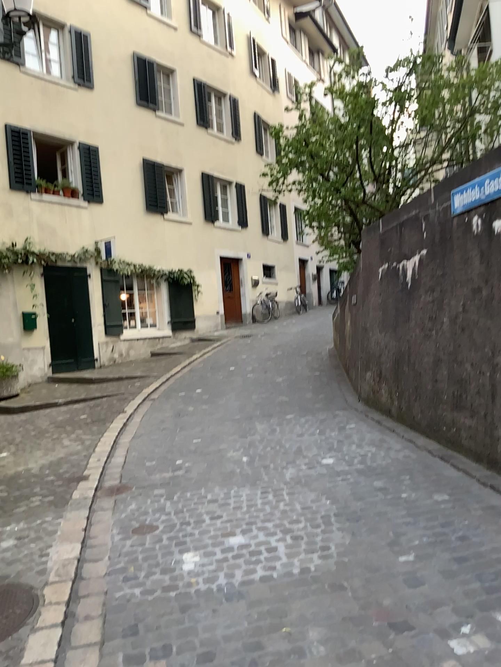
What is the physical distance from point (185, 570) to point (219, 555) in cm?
23

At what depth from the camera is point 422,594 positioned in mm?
2543

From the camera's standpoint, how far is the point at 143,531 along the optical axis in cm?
356

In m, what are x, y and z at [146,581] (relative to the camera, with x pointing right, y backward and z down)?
(-0.55, -2.92, 1.31)

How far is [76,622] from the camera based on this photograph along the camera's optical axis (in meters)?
2.59

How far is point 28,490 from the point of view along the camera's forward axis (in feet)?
14.6

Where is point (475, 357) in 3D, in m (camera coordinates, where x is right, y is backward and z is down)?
(1.73, -4.32, 0.20)

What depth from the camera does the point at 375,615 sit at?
242 cm

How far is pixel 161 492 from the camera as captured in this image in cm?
425

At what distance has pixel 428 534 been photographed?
3.15 metres

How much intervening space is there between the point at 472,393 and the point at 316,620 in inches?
98.8

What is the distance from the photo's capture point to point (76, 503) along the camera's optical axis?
163 inches

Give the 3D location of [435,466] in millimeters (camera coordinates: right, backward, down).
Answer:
(1406, -4246, 1030)

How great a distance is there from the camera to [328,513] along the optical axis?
3561 millimetres
